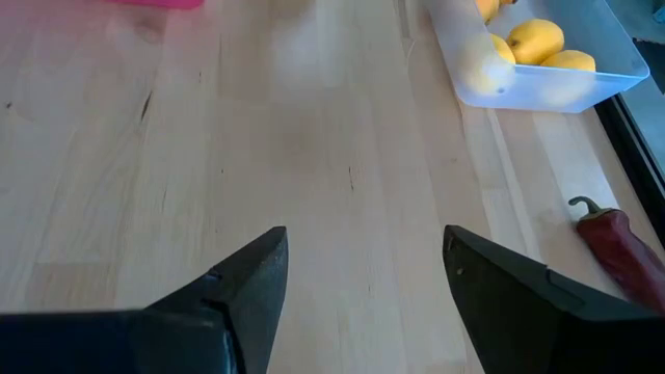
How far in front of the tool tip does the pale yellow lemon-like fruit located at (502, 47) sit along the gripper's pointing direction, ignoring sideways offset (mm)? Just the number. 255
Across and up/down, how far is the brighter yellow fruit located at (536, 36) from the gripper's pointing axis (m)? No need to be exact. 0.21 right / 0.08 up
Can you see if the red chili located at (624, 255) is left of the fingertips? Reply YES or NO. NO
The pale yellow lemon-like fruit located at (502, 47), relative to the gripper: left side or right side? right
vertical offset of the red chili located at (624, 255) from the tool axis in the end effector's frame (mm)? 97 down
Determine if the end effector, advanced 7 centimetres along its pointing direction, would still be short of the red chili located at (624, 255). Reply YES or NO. YES
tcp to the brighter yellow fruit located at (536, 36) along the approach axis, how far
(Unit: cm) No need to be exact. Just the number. 29
